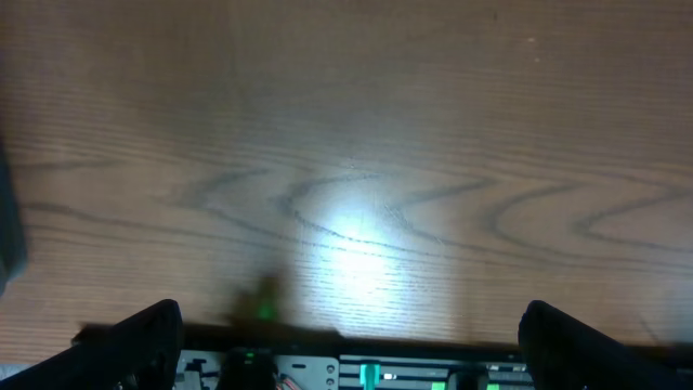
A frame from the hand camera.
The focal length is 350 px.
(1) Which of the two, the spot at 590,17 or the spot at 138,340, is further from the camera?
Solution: The spot at 590,17.
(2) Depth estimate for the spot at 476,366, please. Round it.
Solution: ~41 cm.
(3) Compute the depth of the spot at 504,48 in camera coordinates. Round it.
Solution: ~30 cm.
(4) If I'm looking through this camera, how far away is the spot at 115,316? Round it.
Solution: ~40 cm.
